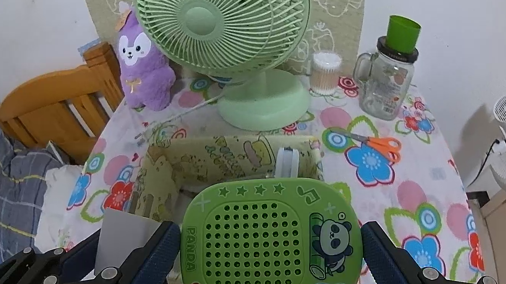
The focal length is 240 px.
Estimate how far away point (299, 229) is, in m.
0.110
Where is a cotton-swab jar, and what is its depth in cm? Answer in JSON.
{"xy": [326, 74], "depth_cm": 40.4}
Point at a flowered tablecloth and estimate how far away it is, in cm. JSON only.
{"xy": [406, 188], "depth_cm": 31.1}
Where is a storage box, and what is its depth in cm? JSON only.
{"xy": [161, 181], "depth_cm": 26.6}
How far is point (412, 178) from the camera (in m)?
0.321
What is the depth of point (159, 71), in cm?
39.7
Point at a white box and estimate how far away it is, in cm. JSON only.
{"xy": [119, 230], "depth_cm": 11.1}
